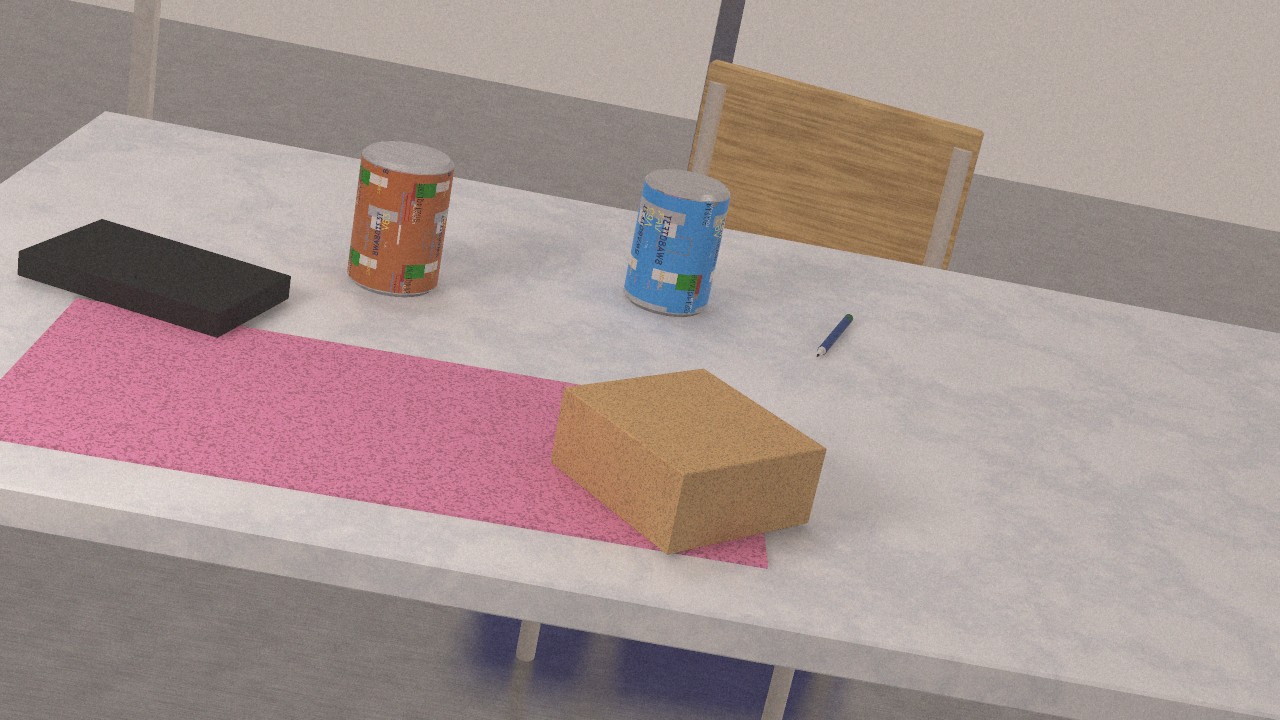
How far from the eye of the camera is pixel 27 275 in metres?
1.221

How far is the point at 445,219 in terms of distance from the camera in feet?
4.370

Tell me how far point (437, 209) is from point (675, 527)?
0.420m

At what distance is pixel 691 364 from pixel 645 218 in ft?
0.480

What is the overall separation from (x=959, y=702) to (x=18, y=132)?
2.914 metres

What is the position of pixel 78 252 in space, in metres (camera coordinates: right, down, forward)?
(-0.419, -0.080, 1.234)

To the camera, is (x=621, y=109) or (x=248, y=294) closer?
(x=248, y=294)

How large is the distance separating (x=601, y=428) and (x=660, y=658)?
1520mm

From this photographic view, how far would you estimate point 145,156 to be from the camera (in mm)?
1539

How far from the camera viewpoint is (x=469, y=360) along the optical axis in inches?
48.79

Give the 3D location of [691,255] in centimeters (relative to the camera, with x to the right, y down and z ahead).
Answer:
(4.3, -8.7, 138.2)

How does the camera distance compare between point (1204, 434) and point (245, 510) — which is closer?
point (245, 510)

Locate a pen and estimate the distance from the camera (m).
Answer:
(834, 335), 1.414 m

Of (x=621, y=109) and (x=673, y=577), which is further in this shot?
(x=621, y=109)

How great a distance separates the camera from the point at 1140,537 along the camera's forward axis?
1170 millimetres

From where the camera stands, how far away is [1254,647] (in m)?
1.049

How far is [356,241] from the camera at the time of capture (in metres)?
1.323

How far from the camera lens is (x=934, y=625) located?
99.9 centimetres
